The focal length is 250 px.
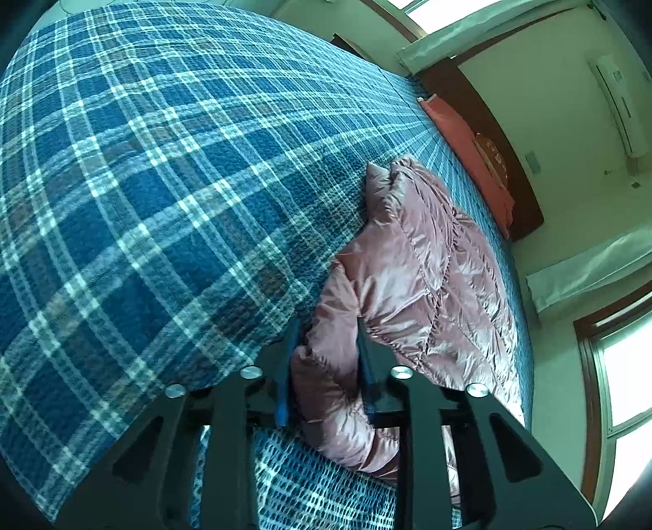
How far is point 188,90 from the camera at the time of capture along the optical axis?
126 millimetres

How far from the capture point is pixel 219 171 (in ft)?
0.413

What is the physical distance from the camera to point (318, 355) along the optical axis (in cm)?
9.8

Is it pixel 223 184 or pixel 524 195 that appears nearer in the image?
pixel 223 184

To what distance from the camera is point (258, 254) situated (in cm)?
12.7

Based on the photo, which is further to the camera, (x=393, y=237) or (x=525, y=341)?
(x=525, y=341)

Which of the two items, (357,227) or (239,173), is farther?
(357,227)

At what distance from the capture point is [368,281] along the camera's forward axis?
0.455 ft

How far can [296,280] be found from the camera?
0.137 m

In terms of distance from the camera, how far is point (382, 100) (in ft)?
1.513

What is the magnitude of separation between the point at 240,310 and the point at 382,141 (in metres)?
0.308

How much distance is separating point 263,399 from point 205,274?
0.062m

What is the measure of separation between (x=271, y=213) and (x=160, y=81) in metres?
0.132

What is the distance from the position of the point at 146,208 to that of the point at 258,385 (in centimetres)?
9.0

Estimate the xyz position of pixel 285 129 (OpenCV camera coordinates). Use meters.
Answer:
(-0.032, -0.108, 0.178)

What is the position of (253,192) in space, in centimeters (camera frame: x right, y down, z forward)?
(-4.2, -4.2, 13.8)

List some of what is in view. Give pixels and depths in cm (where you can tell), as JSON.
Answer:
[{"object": "blue-and-white plaid bedspread", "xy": [163, 184], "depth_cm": 10.1}, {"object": "shiny dusty-pink quilted puffer jacket", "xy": [428, 277]}, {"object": "dark wooden headboard", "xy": [497, 135], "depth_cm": 131.8}, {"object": "reddish-orange pillow", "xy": [469, 143], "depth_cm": 117.6}]

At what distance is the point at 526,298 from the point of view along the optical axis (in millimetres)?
1114
